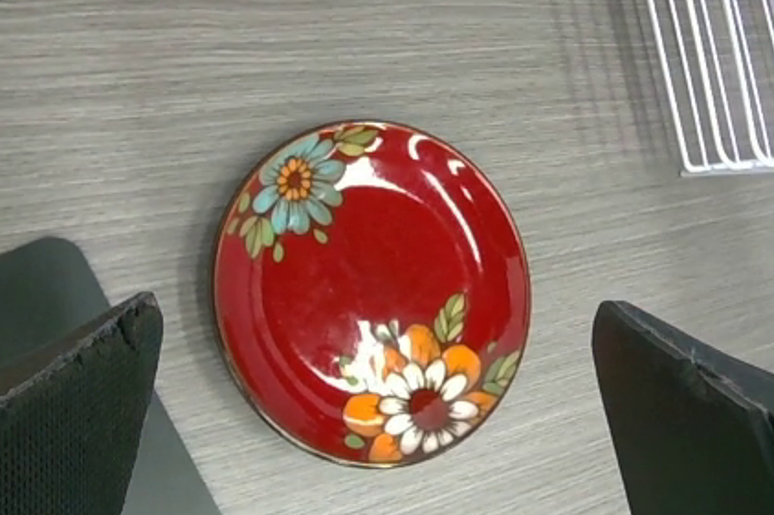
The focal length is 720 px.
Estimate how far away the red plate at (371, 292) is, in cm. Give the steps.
Real size ≈ 15.7 cm
Edges: (371, 121), (371, 468)
Size in pixels = 468 − 121 = 347 px
Distance = focal length × real size / size in pixels = 720 × 15.7 / 347 = 32.6 cm
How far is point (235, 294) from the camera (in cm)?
30.5
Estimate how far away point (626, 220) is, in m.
0.421
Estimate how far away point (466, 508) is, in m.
0.347
